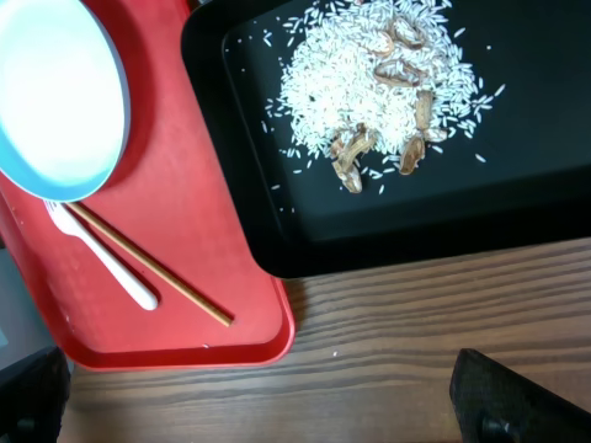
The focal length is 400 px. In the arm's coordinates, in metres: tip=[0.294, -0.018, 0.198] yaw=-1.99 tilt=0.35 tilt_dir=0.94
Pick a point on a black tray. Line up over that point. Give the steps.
Black tray: at (563, 186)
Spot straight below the gripper: (359, 174)
Offset right in the image: about 0.120 m
Offset up in the image: about 0.003 m
Image right, in the arm's axes = (cos(yaw), sin(yaw)) = (cos(-1.99), sin(-1.99)) = (-0.407, -0.913)
Image up, in the arm's axes = (-sin(yaw), cos(yaw)) = (0.913, -0.407)
Move = offset right * image right + offset up * image up = 0.120 * (-0.407, -0.913) + 0.003 * (0.913, -0.407) = (-0.046, -0.111) m
Goal = tip + move = (0.294, -0.018) + (-0.046, -0.111) = (0.248, -0.129) m
Distance to move = sqrt((-0.046)^2 + (-0.111)^2) = 0.120 m
Lined up already (within 0.02 m)? 0.120 >= 0.02, so no
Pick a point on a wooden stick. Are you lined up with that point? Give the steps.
Wooden stick: at (86, 215)
Spot straight below the gripper: (359, 174)
Offset right in the image: about -0.247 m
Offset up in the image: about -0.062 m
Image right, in the arm's axes = (cos(yaw), sin(yaw)) = (cos(-1.99), sin(-1.99)) = (-0.407, -0.913)
Image up, in the arm's axes = (-sin(yaw), cos(yaw)) = (0.913, -0.407)
Move = offset right * image right + offset up * image up = -0.247 * (-0.407, -0.913) + (-0.062) * (0.913, -0.407) = (0.044, 0.251) m
Goal = tip + move = (0.294, -0.018) + (0.044, 0.251) = (0.338, 0.233) m
Distance to move = sqrt(0.044^2 + 0.251^2) = 0.255 m
Lined up (within 0.02 m)? 0.255 >= 0.02, so no
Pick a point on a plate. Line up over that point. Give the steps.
Plate: at (43, 90)
Spot straight below the gripper: (359, 174)
Offset right in the image: about -0.276 m
Offset up in the image: about 0.051 m
Image right, in the arm's axes = (cos(yaw), sin(yaw)) = (cos(-1.99), sin(-1.99)) = (-0.407, -0.913)
Image up, in the arm's axes = (-sin(yaw), cos(yaw)) = (0.913, -0.407)
Move = offset right * image right + offset up * image up = -0.276 * (-0.407, -0.913) + 0.051 * (0.913, -0.407) = (0.159, 0.231) m
Goal = tip + move = (0.294, -0.018) + (0.159, 0.231) = (0.453, 0.213) m
Distance to move = sqrt(0.159^2 + 0.231^2) = 0.280 m
Lined up already (within 0.02 m)? 0.280 >= 0.02, so no
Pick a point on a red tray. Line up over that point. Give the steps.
Red tray: at (163, 201)
Spot straight below the gripper: (359, 174)
Offset right in the image: about -0.165 m
Offset up in the image: about -0.040 m
Image right, in the arm's axes = (cos(yaw), sin(yaw)) = (cos(-1.99), sin(-1.99)) = (-0.407, -0.913)
Image up, in the arm's axes = (-sin(yaw), cos(yaw)) = (0.913, -0.407)
Move = offset right * image right + offset up * image up = -0.165 * (-0.407, -0.913) + (-0.040) * (0.913, -0.407) = (0.031, 0.167) m
Goal = tip + move = (0.294, -0.018) + (0.031, 0.167) = (0.325, 0.149) m
Distance to move = sqrt(0.031^2 + 0.167^2) = 0.170 m
Lined up already (within 0.02 m)? 0.170 >= 0.02, so no
